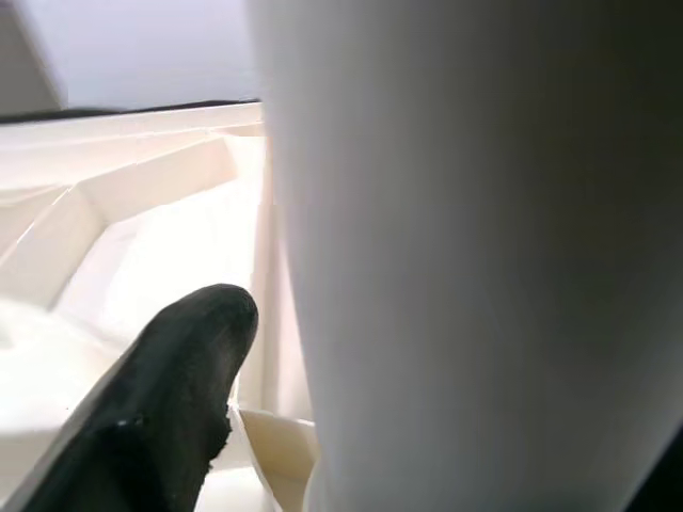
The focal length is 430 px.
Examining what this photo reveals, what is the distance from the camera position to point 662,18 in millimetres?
116

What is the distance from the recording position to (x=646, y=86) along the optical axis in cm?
9.0

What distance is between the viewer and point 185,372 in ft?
0.223

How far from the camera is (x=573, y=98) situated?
0.103 m

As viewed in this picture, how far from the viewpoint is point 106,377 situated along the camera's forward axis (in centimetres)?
6.6

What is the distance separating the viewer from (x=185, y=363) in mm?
69

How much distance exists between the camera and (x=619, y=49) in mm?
93

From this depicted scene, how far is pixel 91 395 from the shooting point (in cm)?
6.4

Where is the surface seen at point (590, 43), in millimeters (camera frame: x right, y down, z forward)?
(53, -45, 92)

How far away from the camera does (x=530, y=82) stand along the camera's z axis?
9.9cm
